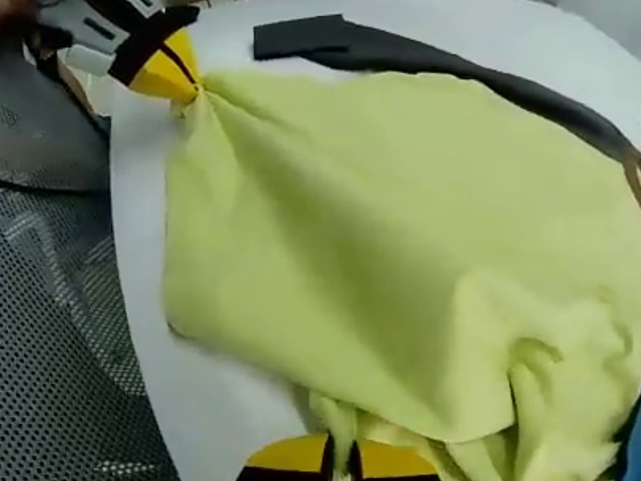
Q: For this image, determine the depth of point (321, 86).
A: roughly 24.0 cm
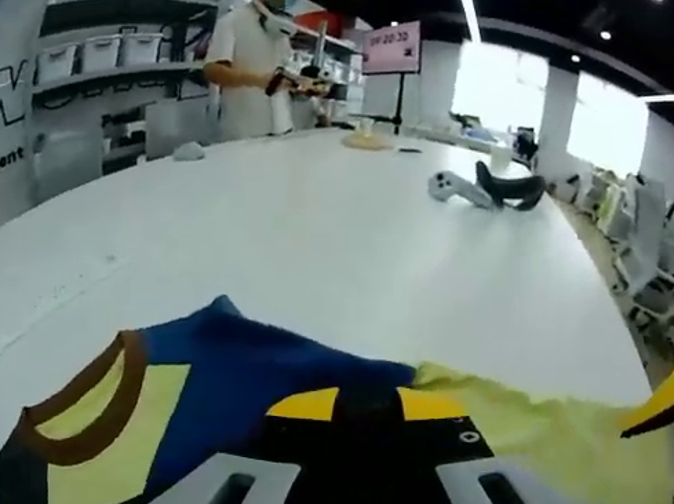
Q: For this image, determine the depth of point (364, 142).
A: roughly 106.2 cm
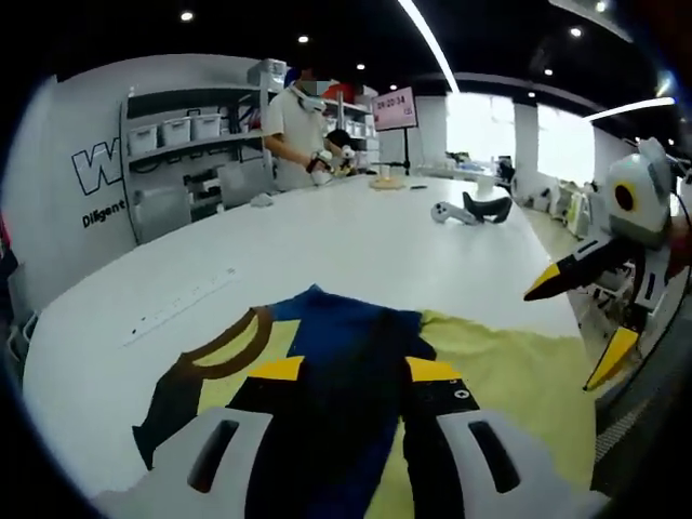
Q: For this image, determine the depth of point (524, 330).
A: roughly 22.3 cm
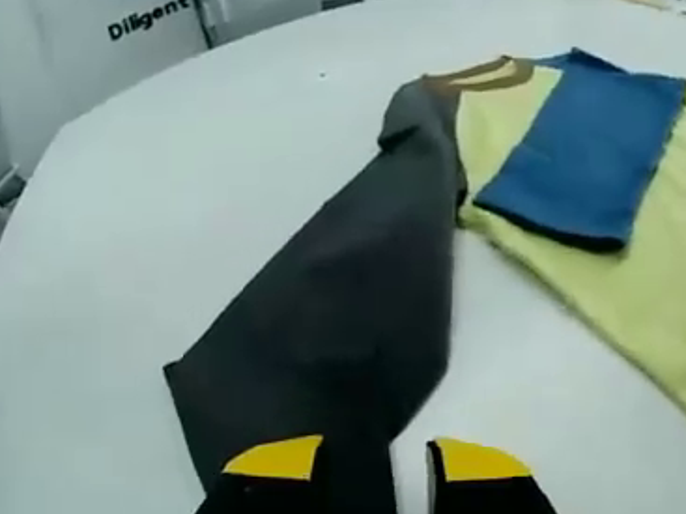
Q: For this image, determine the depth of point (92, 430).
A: roughly 16.3 cm
